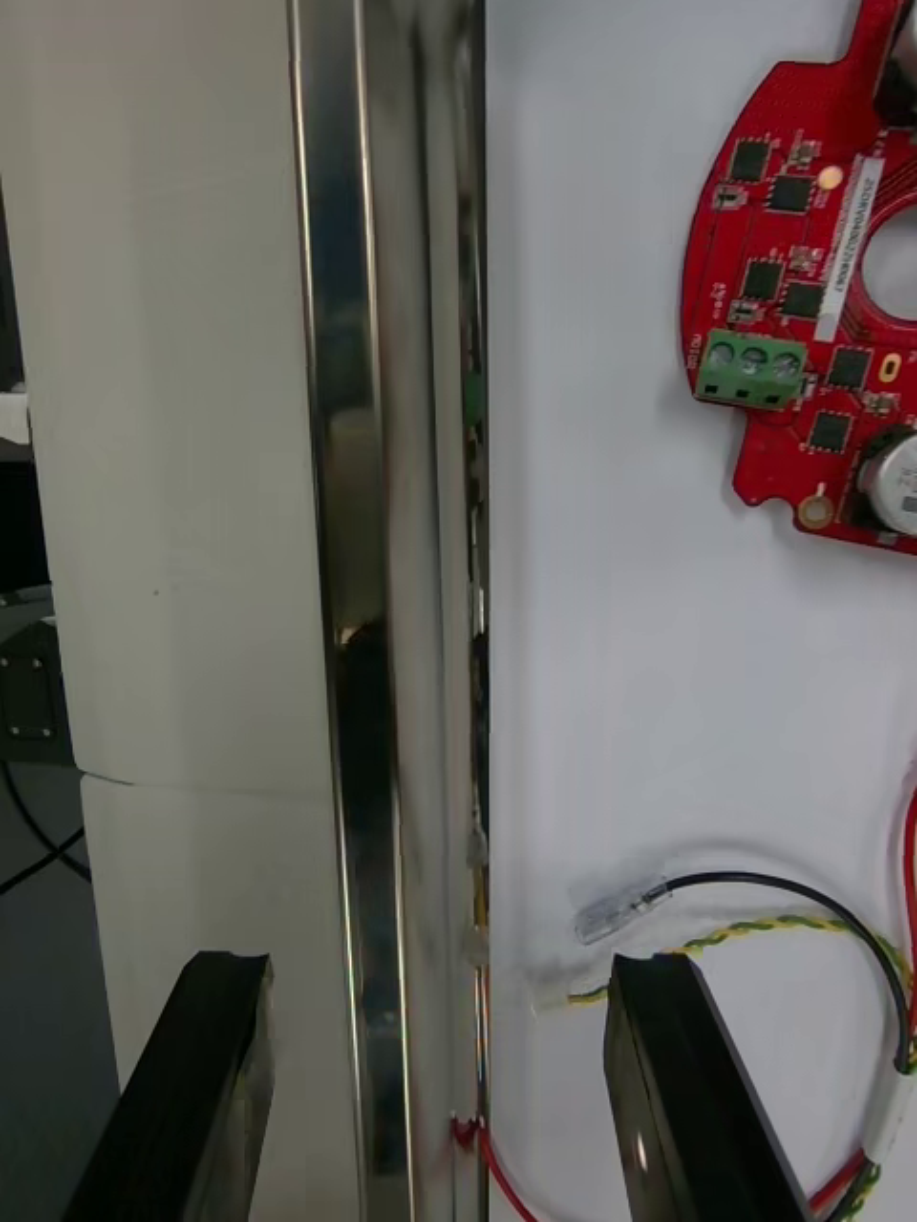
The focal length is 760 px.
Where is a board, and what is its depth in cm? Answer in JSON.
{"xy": [812, 325], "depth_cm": 12.5}
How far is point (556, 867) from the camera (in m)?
0.159
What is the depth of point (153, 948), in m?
0.186
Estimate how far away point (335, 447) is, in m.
0.119
